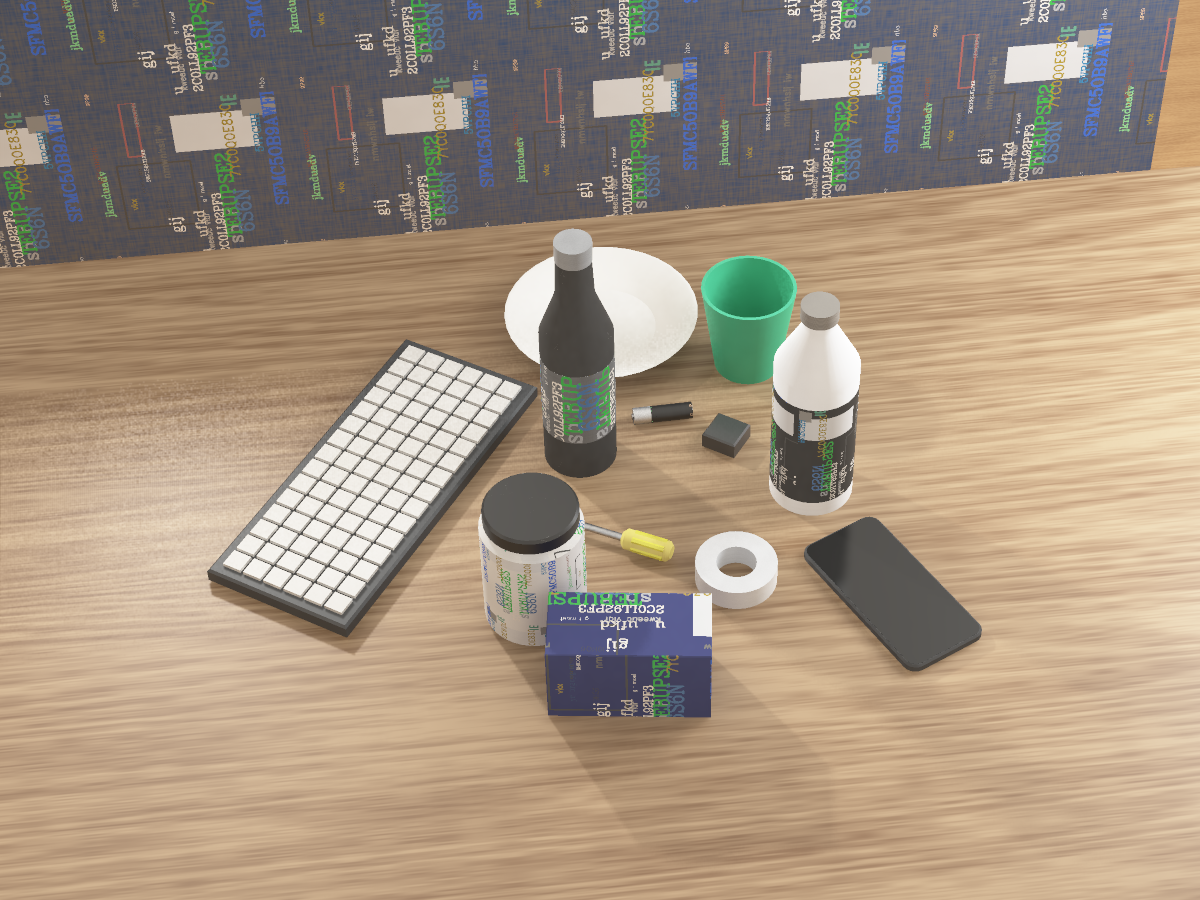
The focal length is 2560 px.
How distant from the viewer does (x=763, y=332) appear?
2124mm

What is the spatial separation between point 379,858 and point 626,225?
71.5 centimetres

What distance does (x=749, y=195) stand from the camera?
8.348 ft

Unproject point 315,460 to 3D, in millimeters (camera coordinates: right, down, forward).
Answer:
(-234, 9, 2102)

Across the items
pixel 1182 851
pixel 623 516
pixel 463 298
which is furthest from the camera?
pixel 463 298

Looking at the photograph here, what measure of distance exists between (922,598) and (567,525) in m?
0.296

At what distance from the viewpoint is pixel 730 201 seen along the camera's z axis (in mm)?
2548

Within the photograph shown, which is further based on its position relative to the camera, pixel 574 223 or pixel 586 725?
pixel 574 223

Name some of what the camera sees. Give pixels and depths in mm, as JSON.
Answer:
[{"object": "cup", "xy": [747, 315], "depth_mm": 2197}, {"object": "bottle", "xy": [577, 365], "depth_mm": 2013}]

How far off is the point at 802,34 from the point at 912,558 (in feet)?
2.019

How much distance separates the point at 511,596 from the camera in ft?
6.354

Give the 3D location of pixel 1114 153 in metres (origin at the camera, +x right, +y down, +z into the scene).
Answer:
(0.513, -0.296, 2.556)

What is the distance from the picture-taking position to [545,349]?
201.8cm

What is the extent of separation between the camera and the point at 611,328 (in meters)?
2.021

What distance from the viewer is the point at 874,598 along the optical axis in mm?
1997

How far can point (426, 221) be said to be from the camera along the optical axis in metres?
2.525

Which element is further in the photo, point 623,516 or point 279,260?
point 279,260

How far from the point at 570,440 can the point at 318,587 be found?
238 mm
